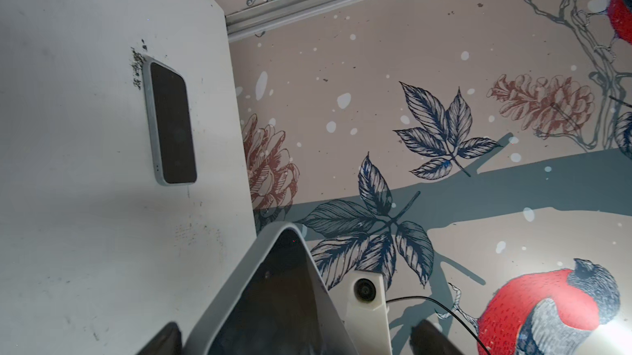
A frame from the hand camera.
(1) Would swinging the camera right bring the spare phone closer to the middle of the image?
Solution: no
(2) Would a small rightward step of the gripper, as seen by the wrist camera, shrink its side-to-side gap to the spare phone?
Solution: no
